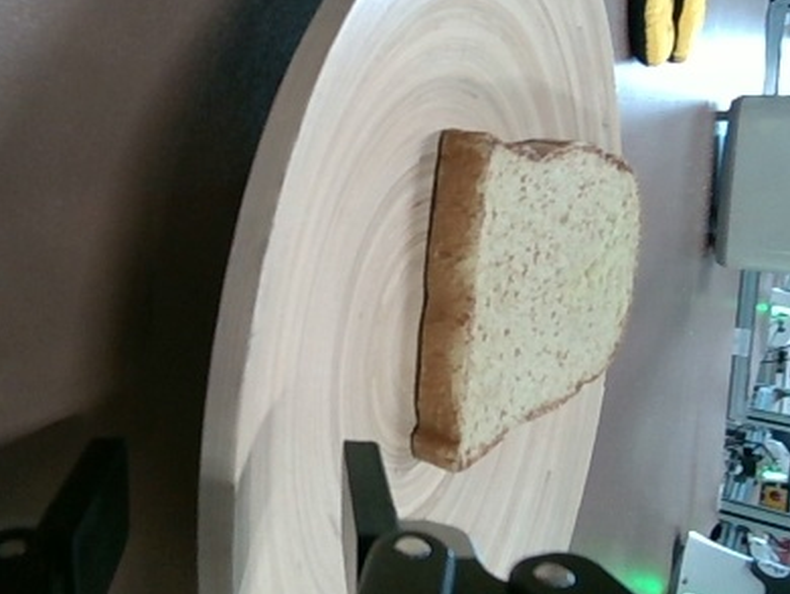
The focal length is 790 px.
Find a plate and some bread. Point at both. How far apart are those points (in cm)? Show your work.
Plate: at (436, 128), depth ≈ 26.2 cm
Bread: at (527, 276), depth ≈ 29.3 cm
Gap across the image ≈ 6.6 cm
Depth gap = 29.3 - 26.2 = 3.1 cm
Straight-line distance = sqrt(gap across the image^2 + depth gap^2) = sqrt(6.6^2 + 3.1^2) = 7.3 cm
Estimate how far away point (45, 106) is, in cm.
15.4
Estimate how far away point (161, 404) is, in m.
0.189
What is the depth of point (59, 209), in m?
0.159
